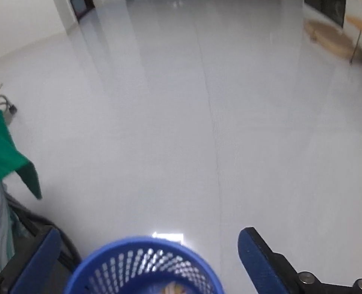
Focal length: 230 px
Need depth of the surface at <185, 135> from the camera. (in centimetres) 84.0 centimetres
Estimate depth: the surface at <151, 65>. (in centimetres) 123.1 centimetres
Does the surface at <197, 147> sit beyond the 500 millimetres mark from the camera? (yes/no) yes
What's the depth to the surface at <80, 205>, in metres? 0.676 metres
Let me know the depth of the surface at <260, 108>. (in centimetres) 90.6 centimetres
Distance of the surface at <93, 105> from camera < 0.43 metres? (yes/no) no
